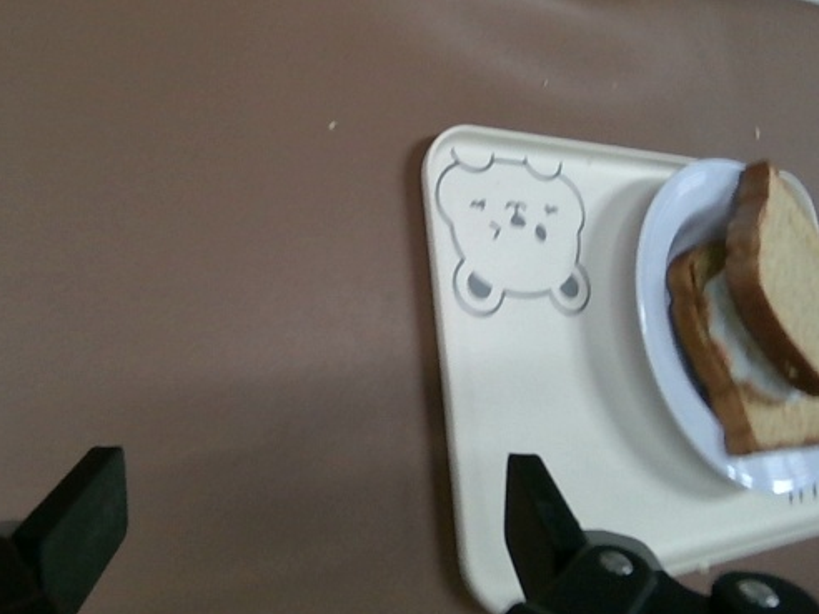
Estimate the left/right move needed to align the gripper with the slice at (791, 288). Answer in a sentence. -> The TCP must translate sideways to align with the slice at (791, 288), by 29 centimeters to the right.
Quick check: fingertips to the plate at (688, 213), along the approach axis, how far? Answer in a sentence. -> To be level with the plate, the gripper must still advance 28 centimeters.
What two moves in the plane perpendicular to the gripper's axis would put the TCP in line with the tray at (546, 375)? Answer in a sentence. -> In gripper coordinates, pointing the fingers straight at the tray at (546, 375) calls for a shift of 12 centimeters to the right and 3 centimeters down.
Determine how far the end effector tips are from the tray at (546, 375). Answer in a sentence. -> From the end effector fingertips to the tray it is 25 centimeters.
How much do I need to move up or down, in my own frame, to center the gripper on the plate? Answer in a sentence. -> Aligning the fingers with the plate, as seen in the wrist camera, takes a vertical move of 6 centimeters up.
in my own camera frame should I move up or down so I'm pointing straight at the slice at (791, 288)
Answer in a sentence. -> In my own camera frame, to point at the slice at (791, 288) I have to go up.
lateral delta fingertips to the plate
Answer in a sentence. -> For the fingers to line up with the plate, the hand should shift 24 centimeters to the right.
